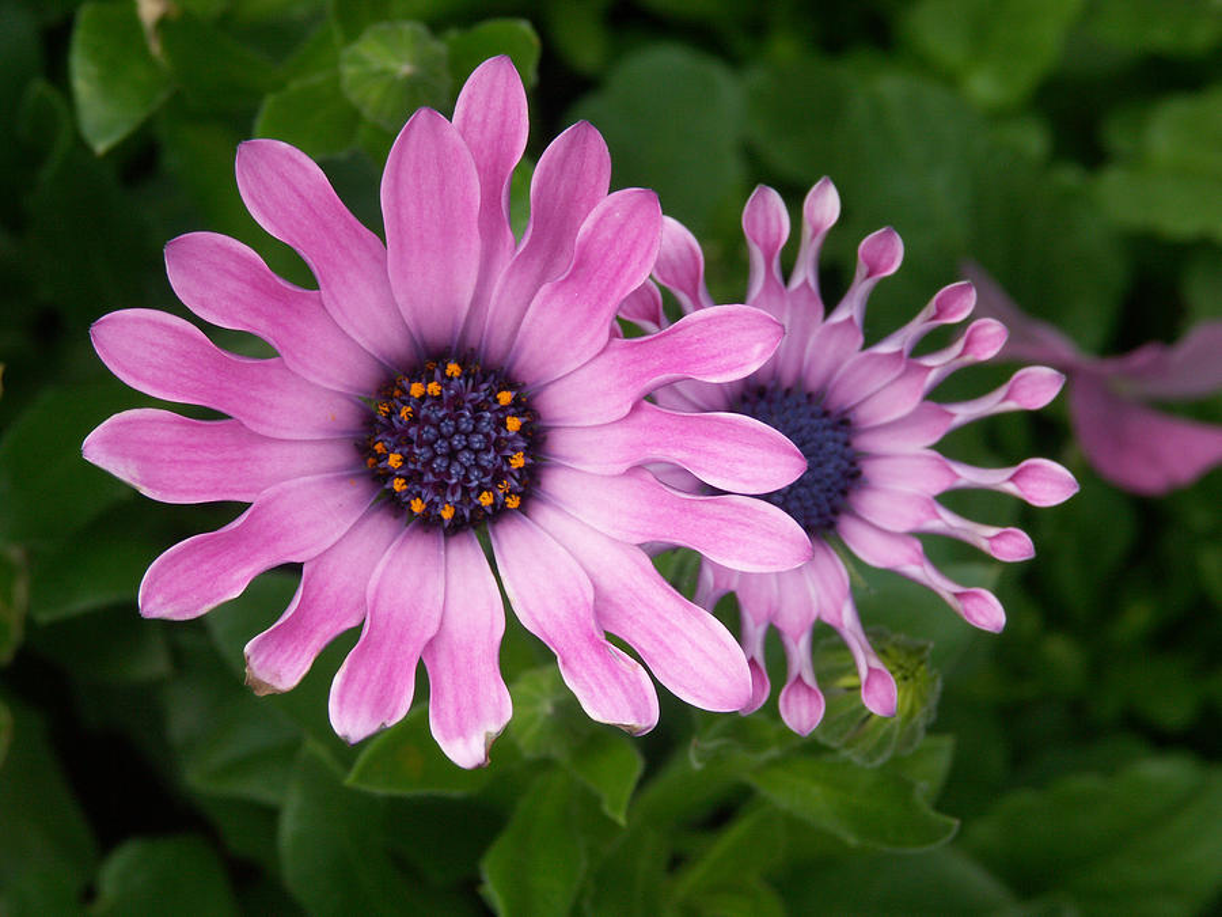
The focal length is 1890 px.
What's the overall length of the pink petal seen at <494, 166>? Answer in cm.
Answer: 2.3 centimeters
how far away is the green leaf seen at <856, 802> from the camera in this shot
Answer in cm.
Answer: 18.3 centimeters
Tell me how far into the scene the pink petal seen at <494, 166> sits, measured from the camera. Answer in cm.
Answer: 15.6 centimeters
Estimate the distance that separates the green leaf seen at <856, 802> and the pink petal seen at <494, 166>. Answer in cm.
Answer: 7.2 centimeters
